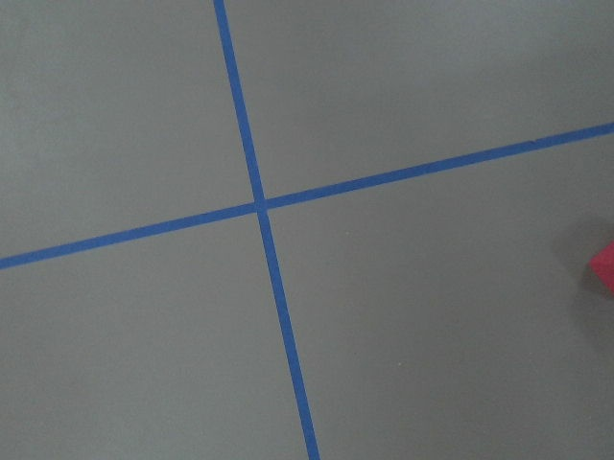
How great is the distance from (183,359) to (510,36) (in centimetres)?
44.6

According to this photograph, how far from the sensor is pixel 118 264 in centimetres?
42.9

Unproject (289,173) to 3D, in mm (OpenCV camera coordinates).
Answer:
(-17, -56, 433)

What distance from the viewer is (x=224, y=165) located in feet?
1.425

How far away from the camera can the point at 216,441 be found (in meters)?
0.417

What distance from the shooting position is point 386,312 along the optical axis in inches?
16.62

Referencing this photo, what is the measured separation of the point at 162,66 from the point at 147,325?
0.254 meters

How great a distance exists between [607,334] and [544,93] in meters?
0.238

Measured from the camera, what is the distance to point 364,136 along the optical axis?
0.433 metres

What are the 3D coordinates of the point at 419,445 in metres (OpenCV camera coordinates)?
(0.105, 0.199, 0.414)

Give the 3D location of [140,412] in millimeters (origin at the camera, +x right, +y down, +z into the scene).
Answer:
(-157, 171, 420)

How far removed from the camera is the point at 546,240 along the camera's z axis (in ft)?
1.389

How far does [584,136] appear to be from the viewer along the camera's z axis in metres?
0.429

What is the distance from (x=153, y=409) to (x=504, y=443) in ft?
1.079

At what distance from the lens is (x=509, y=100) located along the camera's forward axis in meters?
0.433

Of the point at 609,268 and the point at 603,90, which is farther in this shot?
the point at 603,90

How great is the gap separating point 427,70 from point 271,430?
0.377 meters

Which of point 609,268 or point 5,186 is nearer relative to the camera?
point 609,268

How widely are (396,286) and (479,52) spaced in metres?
0.243

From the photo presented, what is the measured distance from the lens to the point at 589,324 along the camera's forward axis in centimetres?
41.8
